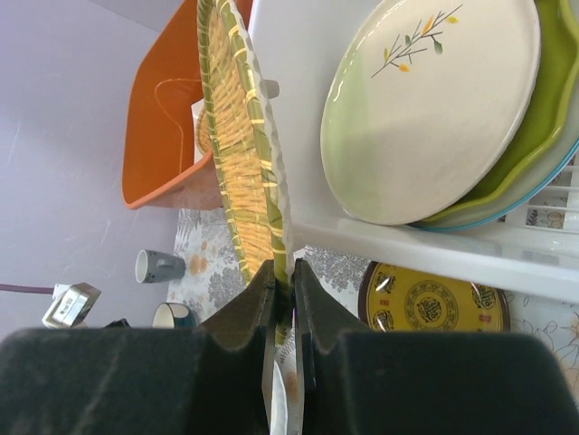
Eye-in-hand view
The range from the camera to point (556, 111) is 211 millimetres.
Measured in 3D, the distance from point (556, 111) to point (147, 303) is 849 millimetres.
The camera is separated from point (56, 330) by 34 millimetres.
